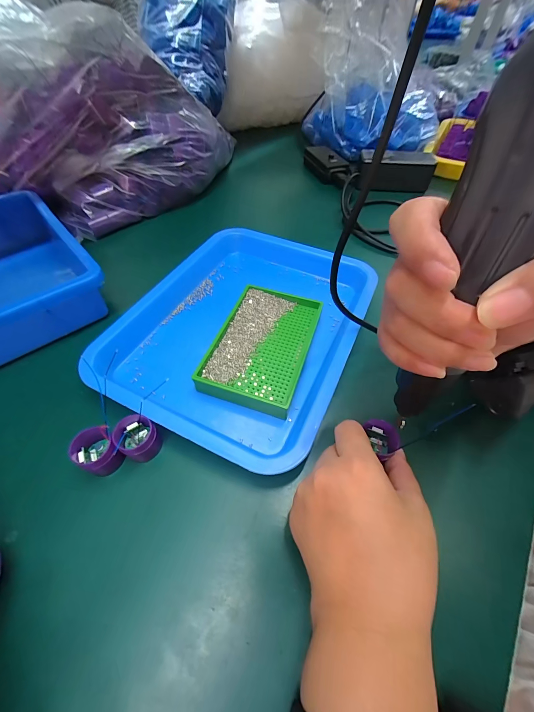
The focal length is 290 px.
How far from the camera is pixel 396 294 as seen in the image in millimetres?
139

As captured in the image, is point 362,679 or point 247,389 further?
point 247,389

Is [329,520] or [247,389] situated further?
[247,389]

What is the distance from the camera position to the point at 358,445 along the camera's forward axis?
178 millimetres

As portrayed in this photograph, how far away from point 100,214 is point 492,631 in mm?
587

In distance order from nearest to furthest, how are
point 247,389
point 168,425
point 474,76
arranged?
1. point 168,425
2. point 247,389
3. point 474,76

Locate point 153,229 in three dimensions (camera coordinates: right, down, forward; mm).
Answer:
(-189, -212, 481)

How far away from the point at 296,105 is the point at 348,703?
968 millimetres

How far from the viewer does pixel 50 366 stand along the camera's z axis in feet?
0.958

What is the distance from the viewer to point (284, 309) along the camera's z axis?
1.049 feet

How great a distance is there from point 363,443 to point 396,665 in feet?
0.318

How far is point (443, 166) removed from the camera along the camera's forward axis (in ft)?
1.828

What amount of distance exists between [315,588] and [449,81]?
1.236 meters

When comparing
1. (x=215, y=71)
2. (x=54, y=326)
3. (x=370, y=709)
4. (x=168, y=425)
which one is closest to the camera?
(x=370, y=709)

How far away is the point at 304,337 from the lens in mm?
297

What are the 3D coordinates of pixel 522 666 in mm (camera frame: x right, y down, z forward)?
(153, 186, 172)

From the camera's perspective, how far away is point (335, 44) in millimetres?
568

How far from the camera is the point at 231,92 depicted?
0.638 m

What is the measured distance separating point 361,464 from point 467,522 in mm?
120

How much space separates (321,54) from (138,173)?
480mm

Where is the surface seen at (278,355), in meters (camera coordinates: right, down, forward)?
(0.011, -0.001, 0.283)

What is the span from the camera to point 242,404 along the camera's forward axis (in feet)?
0.863

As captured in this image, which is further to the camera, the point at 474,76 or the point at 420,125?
the point at 474,76
